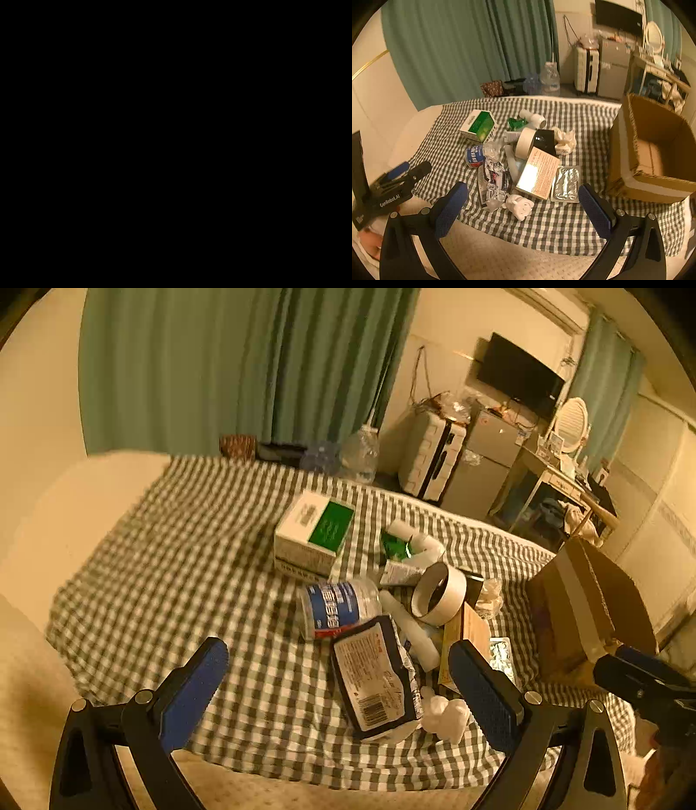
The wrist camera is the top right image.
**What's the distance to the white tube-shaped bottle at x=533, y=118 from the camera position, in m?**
0.408 metres

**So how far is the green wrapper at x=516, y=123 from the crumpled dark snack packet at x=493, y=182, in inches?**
8.0 inches

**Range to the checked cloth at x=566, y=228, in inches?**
9.3 inches

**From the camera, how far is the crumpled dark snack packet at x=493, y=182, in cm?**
28.5 centimetres

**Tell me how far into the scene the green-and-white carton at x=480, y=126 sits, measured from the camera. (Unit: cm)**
37.1 centimetres

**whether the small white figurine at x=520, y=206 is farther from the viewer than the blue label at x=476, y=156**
No

